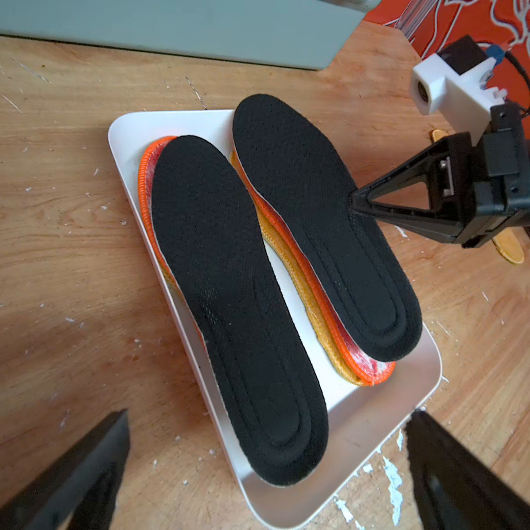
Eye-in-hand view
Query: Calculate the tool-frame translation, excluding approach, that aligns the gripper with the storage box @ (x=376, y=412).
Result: 8.5 cm right, 11.3 cm down.
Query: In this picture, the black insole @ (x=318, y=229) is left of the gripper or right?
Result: Right.
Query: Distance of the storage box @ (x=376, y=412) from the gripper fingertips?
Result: 16.7 cm.
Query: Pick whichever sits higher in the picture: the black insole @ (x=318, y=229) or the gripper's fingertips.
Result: The black insole @ (x=318, y=229).
